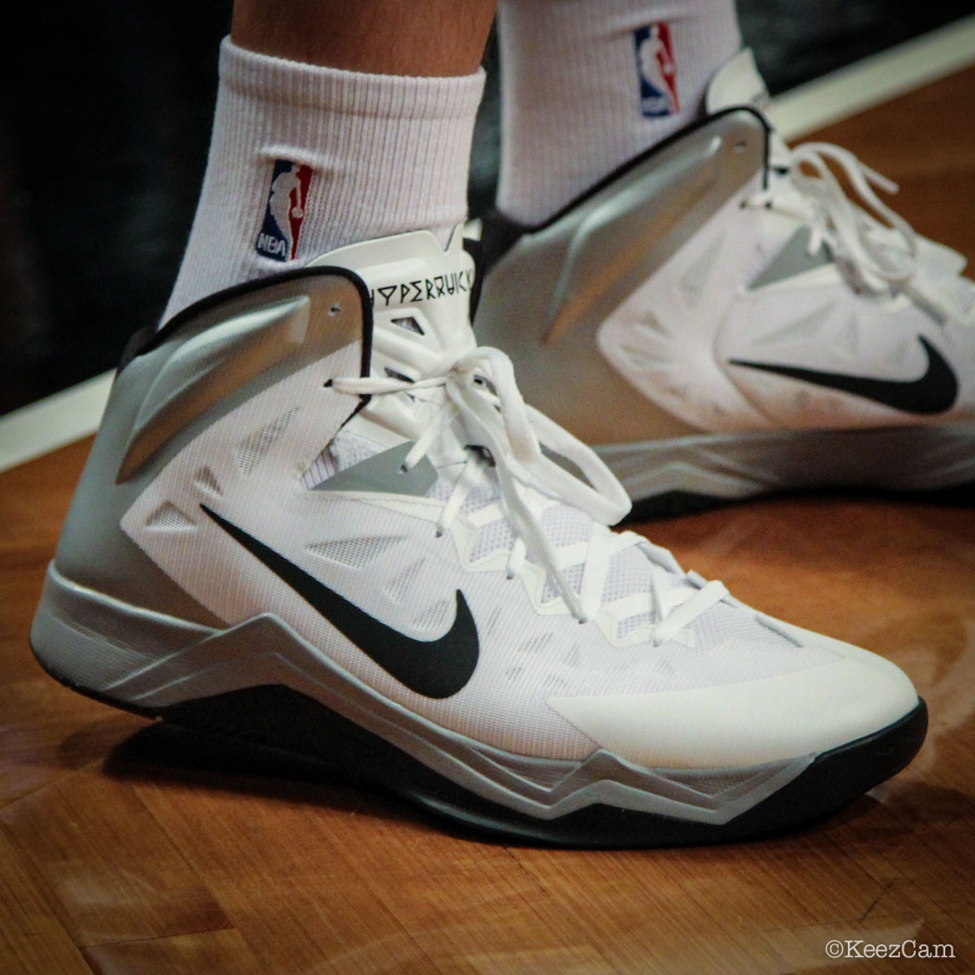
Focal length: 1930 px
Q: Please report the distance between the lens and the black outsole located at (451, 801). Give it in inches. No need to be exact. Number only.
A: 28
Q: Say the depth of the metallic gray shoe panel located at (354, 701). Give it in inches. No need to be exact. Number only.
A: 28
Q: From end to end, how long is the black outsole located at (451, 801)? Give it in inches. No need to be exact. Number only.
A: 12
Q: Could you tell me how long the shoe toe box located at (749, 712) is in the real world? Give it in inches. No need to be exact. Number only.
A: 5
